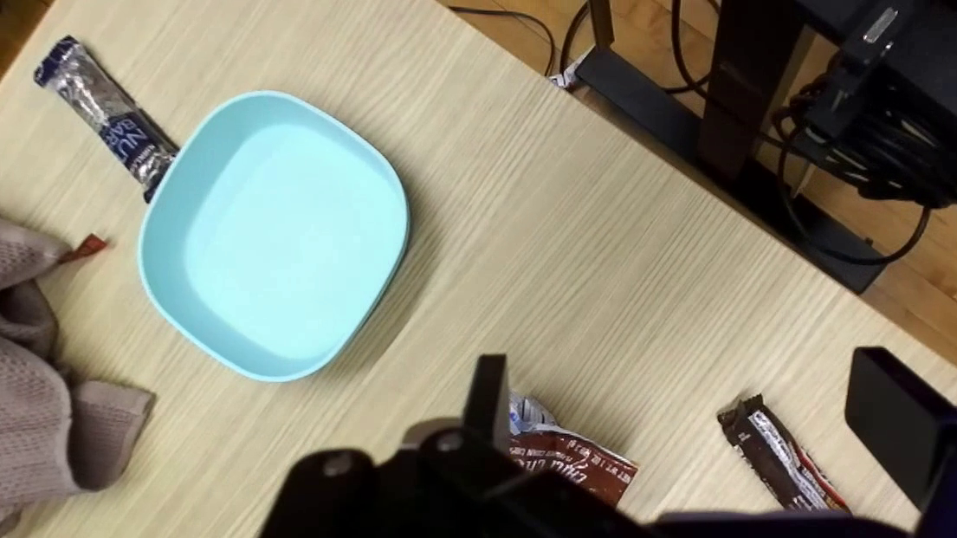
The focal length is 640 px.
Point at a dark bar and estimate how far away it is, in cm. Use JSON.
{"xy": [784, 455], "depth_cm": 40.5}
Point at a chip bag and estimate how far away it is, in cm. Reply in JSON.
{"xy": [576, 455], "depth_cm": 39.2}
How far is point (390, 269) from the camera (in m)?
0.433
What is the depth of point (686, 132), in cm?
107.1
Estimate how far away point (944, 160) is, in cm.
41.6
